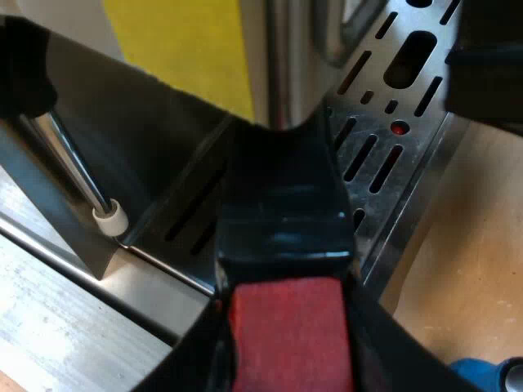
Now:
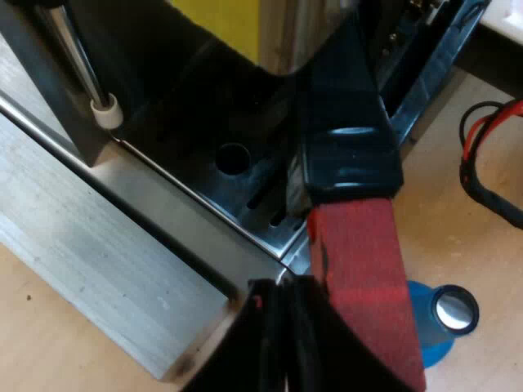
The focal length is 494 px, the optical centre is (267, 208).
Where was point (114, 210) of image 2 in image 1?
[128, 323]
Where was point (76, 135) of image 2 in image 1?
[80, 249]
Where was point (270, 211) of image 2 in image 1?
hidden
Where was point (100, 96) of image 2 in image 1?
[101, 203]
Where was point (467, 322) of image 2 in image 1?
out of view
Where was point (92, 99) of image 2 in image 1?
[94, 207]
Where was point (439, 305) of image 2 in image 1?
[508, 383]
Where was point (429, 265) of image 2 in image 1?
[483, 336]
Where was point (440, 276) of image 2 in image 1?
[498, 348]
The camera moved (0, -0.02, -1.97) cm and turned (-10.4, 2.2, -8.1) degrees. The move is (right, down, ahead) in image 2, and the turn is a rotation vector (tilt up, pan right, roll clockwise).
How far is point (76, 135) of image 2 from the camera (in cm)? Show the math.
Match in image 1: (80, 249)
Lens distortion: small
Corrected for the turn = (80, 249) rotated by (10.4, -2.2, 8.1) degrees = (59, 131)
Shift in x = 59 - 76 = -17 px
Pixels from centre = 59 - 267 = -208 px
Depth = (focal length × move right - pixels from centre × move ahead) / shift = (494 × 0 - (-208) × (-1.97)) / (-17) = (0 - 409.76) / (-17) = -409.76 / (-17) = 24.1 cm
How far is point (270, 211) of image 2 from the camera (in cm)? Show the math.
Match in image 1: hidden, so can't triangulate
Depth by eye ≈ 25.9 cm
